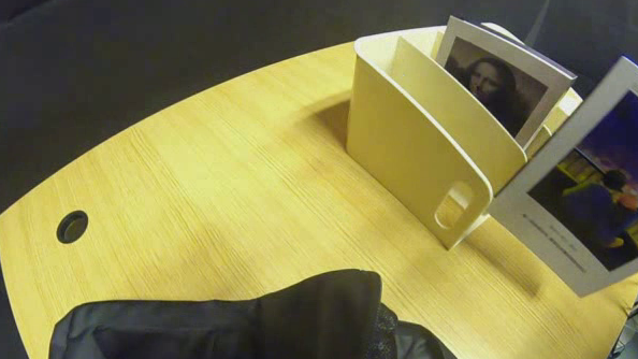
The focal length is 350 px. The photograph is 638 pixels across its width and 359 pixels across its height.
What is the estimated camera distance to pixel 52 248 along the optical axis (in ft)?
1.266

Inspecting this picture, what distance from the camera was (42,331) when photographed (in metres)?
0.299

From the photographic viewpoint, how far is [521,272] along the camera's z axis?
15.50 inches

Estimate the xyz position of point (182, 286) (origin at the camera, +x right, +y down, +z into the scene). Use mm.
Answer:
(-161, 134, 359)

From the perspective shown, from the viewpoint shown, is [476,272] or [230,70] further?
[230,70]

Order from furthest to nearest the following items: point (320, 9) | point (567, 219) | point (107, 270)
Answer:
point (320, 9) > point (107, 270) > point (567, 219)

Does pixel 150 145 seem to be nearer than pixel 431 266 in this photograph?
No

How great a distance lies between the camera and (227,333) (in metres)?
0.287

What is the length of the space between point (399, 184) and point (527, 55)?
0.256 meters

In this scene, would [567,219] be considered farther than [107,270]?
No

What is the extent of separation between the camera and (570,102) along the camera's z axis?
440mm

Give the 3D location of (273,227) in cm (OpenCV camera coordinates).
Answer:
(-5.7, 6.7, 42.2)

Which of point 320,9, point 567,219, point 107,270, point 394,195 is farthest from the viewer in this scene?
point 320,9

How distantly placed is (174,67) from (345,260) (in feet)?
1.455

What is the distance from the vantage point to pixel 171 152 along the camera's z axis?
0.510 meters

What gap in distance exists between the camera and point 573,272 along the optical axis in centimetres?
27.7

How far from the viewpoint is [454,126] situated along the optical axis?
0.411m

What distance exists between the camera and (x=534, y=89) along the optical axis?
0.337 m

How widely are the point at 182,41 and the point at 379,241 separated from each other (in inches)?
17.90

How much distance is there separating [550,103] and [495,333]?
31.8 centimetres

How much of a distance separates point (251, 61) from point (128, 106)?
0.812 ft

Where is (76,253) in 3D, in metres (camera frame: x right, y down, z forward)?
(-0.337, 0.092, 0.383)

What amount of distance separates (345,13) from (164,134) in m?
0.443
